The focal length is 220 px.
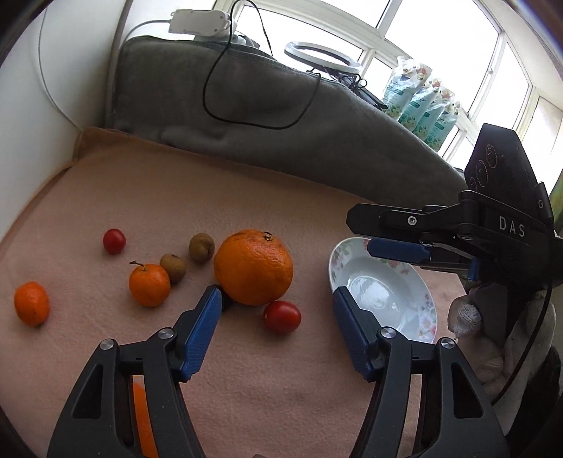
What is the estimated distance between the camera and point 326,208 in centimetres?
36.3

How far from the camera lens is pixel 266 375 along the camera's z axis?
15.0 centimetres

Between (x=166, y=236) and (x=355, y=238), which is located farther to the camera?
(x=355, y=238)

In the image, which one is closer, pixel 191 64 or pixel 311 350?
pixel 311 350

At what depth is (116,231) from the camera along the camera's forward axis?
0.170 metres

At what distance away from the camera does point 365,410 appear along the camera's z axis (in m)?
0.143

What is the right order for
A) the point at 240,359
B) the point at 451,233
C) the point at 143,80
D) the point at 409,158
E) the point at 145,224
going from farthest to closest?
the point at 409,158 > the point at 143,80 > the point at 145,224 > the point at 240,359 > the point at 451,233

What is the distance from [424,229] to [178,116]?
0.363 meters

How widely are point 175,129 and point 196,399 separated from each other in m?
0.372

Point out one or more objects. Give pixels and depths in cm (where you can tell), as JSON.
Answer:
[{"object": "large orange", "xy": [253, 266], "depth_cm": 17.1}, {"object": "grey cushion", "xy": [282, 140], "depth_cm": 31.6}, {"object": "black cable", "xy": [204, 91]}, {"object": "small red tomato", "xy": [114, 241], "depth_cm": 16.5}, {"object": "ring light", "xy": [322, 57]}, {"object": "empty floral white plate", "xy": [404, 310], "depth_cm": 24.9}]

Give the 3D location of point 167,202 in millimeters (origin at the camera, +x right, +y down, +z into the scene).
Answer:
(-139, -40, 247)

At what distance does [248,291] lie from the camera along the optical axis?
17.5 cm

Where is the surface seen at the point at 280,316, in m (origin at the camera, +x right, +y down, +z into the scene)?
(0.003, 0.068, 0.172)

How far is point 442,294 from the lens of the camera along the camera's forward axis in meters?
0.322

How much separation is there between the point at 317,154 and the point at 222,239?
20.9cm

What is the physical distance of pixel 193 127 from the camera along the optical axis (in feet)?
0.999

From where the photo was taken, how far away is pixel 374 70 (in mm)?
811

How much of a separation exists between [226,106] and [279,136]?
95mm
